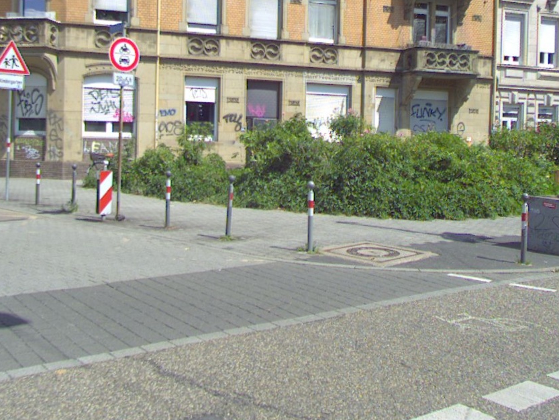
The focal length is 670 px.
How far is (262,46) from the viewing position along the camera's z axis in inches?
925

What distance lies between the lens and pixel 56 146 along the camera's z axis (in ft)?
69.6

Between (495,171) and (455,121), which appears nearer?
(495,171)

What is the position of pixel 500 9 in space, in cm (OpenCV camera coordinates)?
(902, -788, 2698)

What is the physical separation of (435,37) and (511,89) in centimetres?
440

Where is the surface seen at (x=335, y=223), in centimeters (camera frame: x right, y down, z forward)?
(99, 22, 1186)

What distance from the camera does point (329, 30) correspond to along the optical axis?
24603mm

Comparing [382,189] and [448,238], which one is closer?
[448,238]

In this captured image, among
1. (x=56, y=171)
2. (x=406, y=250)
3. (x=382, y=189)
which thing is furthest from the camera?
(x=56, y=171)

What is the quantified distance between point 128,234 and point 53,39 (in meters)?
12.7

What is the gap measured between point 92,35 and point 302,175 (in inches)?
395

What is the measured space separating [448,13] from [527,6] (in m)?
3.86

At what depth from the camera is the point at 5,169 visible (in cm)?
2161

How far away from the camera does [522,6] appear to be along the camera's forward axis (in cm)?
2736

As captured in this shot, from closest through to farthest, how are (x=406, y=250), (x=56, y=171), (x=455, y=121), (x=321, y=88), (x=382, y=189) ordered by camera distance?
(x=406, y=250) → (x=382, y=189) → (x=56, y=171) → (x=321, y=88) → (x=455, y=121)

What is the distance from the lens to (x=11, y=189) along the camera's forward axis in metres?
18.5

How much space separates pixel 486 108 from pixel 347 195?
16041mm

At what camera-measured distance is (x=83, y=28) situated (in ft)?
69.0

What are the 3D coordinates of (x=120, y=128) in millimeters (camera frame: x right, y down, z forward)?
(-5353, -2640, 22123)

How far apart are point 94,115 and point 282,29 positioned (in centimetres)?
728

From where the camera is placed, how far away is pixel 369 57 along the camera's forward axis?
24899mm

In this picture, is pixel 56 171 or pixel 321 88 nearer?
pixel 56 171

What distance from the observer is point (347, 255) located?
8.99 meters
